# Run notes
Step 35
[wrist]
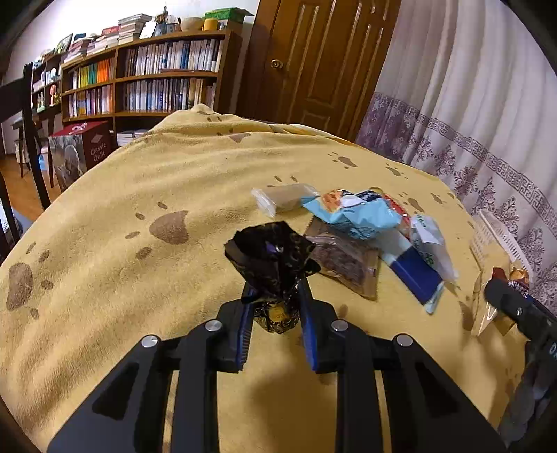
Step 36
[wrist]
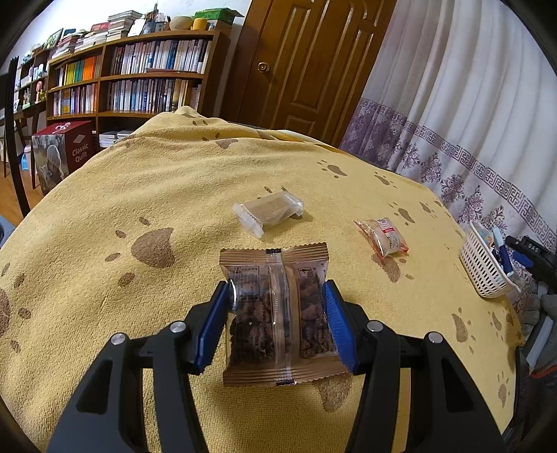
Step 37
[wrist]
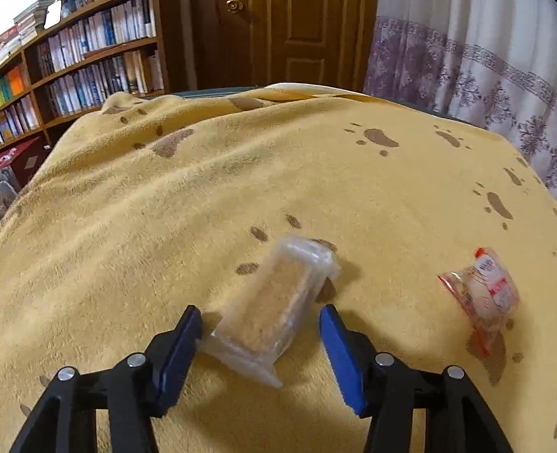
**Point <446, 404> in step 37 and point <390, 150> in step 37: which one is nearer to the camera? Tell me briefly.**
Point <446, 404> in step 37 is the nearer one.

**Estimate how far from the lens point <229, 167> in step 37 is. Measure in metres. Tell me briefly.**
That's 0.191 m.

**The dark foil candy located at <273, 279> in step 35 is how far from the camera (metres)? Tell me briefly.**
Close to 0.084 m.

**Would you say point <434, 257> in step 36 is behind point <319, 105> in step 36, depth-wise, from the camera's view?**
no

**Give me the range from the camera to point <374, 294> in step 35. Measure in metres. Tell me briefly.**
Maybe 0.176 m.

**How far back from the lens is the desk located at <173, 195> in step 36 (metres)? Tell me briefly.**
Around 0.197 m.

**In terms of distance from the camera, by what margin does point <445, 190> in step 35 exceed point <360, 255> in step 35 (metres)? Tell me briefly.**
Approximately 0.293 m.

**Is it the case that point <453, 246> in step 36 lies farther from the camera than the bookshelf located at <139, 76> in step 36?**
no

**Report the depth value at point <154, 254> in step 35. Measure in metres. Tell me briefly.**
The depth is 0.147 m.

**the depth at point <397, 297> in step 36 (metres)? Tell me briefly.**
Depth: 0.194 m.

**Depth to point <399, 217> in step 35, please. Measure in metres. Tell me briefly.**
Point <399, 217> in step 35 sits about 0.164 m away.

